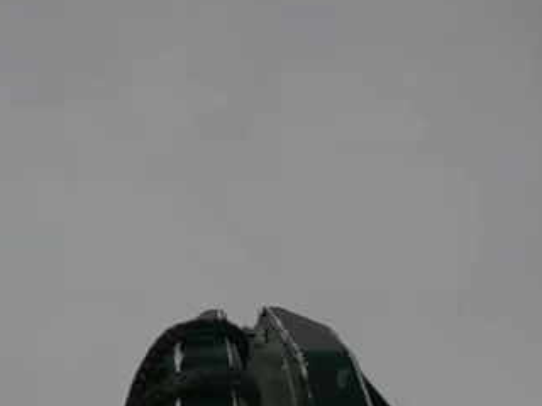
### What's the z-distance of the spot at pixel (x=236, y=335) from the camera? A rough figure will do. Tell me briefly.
8 centimetres, roughly.

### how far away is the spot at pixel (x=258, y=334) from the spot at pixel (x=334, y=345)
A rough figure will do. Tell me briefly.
About 1 centimetre.

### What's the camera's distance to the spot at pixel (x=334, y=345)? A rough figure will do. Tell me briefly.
The camera is 8 centimetres from the spot at pixel (x=334, y=345).

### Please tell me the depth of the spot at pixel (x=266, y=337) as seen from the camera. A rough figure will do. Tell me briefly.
It's 8 centimetres away.

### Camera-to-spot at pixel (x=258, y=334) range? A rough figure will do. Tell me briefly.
9 centimetres, roughly.

